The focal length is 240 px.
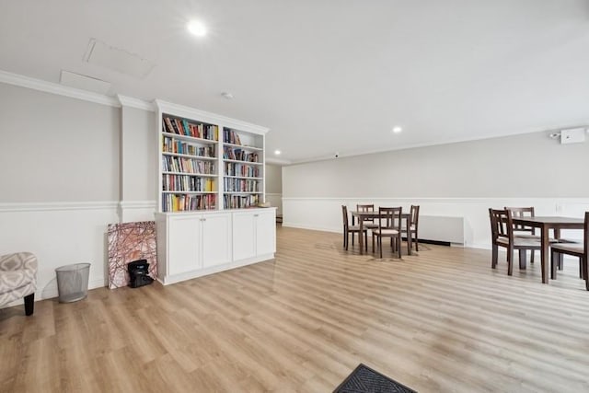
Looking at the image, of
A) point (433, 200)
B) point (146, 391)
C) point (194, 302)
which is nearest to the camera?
point (146, 391)

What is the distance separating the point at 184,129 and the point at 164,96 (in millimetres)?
577

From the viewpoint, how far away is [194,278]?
339 centimetres

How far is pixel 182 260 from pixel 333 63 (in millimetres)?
2995

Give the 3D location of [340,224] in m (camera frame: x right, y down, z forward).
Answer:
(1.43, 0.87, 7.64)

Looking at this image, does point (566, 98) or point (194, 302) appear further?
point (566, 98)

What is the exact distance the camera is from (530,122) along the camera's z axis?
4.37m

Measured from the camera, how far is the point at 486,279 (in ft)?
10.8

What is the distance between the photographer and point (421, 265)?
395 centimetres

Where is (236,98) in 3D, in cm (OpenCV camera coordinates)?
(-78, -131, 322)

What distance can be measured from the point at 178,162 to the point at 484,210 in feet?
20.2

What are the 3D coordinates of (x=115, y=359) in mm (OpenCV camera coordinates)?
(-1248, 1136, 1692)

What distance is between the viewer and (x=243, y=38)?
1998 mm

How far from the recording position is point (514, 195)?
4941 millimetres

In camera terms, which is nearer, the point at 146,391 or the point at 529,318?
the point at 146,391

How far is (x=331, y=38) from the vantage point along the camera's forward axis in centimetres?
200

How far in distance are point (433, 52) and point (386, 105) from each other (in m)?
1.33

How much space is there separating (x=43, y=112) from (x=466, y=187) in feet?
24.1

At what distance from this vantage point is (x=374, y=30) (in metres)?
1.91

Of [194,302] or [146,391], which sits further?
[194,302]

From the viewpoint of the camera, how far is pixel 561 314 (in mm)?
2287

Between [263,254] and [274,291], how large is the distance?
4.60 ft

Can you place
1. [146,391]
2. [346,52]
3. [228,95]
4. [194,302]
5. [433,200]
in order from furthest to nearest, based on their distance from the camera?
[433,200] → [228,95] → [194,302] → [346,52] → [146,391]
